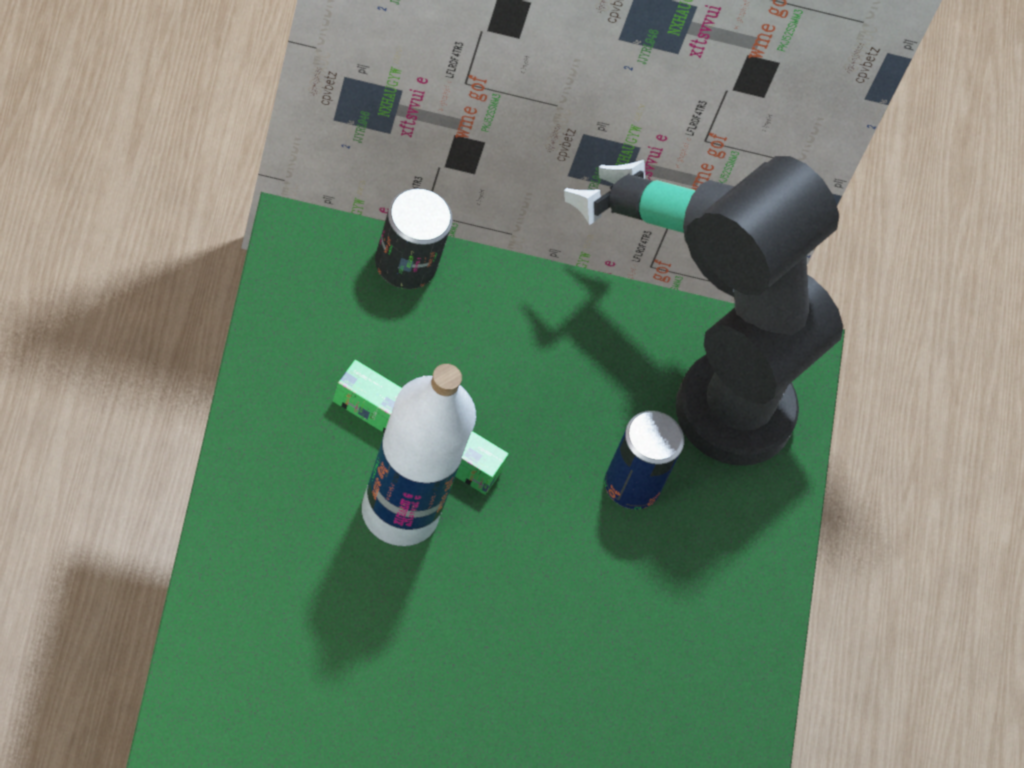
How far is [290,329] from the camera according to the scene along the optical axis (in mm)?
3869

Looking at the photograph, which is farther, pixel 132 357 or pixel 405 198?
pixel 132 357

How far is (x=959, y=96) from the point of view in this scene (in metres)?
4.997

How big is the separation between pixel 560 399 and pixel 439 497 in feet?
0.897

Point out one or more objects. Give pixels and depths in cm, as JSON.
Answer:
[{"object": "bottle", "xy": [419, 457], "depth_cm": 358.2}]

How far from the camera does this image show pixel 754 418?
3853 millimetres

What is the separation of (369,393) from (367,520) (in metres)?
0.146

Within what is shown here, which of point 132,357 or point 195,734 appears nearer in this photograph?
point 195,734

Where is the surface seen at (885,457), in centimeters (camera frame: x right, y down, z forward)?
(51.7, 10.2, 467.0)

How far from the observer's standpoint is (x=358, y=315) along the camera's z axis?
3895 millimetres

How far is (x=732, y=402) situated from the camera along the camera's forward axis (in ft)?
12.574

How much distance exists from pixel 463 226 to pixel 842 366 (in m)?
0.602

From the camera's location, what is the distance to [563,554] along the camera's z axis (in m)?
3.794

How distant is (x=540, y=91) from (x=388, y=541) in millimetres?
732

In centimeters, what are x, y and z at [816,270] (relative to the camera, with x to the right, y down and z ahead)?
(43.3, -16.1, 480.0)

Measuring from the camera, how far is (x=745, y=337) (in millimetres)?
3699

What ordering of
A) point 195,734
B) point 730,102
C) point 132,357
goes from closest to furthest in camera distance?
1. point 195,734
2. point 730,102
3. point 132,357

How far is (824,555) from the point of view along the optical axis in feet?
15.016
